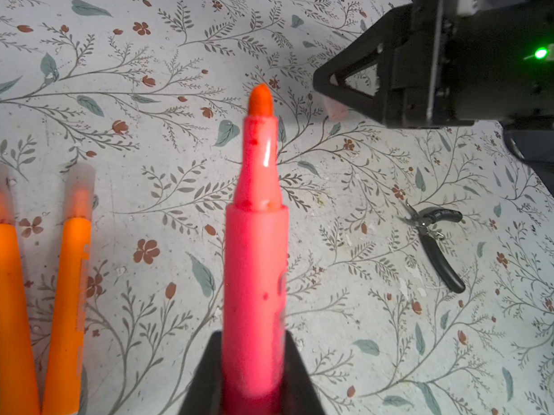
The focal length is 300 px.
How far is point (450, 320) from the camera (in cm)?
29.0
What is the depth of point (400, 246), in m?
0.306
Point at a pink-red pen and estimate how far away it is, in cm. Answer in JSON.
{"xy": [255, 215], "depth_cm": 6.9}
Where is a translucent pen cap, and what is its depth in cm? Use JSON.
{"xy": [82, 172], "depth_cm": 19.8}
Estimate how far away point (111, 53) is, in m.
0.259
